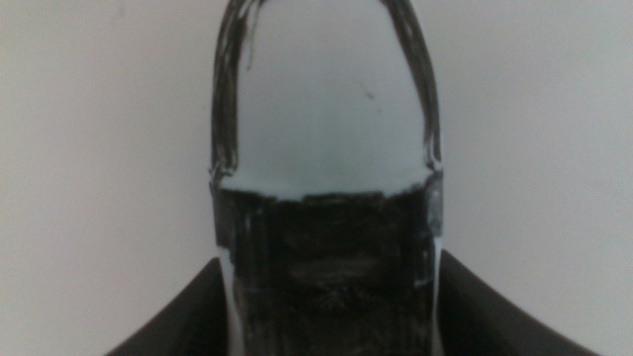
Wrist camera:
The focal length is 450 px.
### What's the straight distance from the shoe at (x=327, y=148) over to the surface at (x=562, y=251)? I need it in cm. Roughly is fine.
Around 10 cm

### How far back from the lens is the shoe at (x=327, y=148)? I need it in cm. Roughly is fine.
Around 9 cm

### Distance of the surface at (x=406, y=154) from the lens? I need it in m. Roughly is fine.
Around 0.09 m

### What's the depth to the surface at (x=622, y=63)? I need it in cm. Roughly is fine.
Around 14 cm

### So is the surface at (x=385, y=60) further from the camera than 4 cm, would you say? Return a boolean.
True

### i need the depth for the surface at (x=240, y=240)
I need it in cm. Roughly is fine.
Around 9 cm

